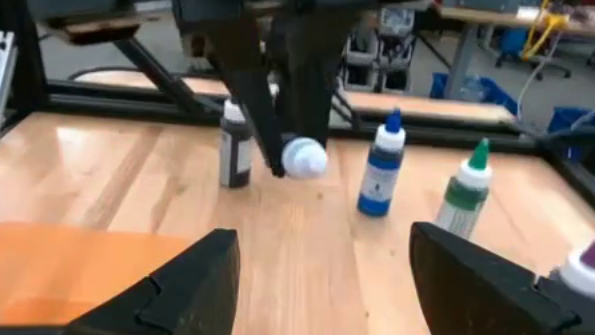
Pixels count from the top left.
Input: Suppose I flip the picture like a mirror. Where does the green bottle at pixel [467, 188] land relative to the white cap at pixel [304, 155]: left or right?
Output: Left.
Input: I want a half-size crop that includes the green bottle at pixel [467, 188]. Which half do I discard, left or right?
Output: Left.
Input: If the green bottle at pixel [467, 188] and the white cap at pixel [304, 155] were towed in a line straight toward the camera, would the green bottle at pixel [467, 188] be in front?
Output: No.
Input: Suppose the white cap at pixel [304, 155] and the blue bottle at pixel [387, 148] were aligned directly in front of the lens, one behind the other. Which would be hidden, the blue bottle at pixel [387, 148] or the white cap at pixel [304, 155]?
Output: The blue bottle.
